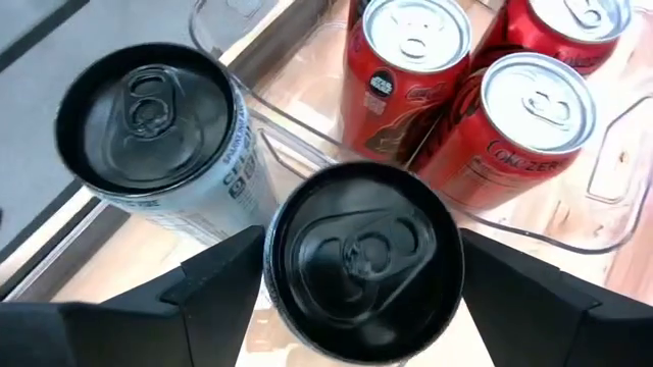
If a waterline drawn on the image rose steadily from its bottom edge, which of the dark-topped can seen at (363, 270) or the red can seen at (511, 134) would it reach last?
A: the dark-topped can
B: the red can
B
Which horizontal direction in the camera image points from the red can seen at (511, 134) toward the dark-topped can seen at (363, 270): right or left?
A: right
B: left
B
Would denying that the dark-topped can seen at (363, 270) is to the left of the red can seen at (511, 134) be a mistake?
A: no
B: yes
B
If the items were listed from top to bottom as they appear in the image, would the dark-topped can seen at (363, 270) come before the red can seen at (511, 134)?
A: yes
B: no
B
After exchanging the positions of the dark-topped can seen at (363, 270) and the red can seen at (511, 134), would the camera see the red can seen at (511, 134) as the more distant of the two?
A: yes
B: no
B
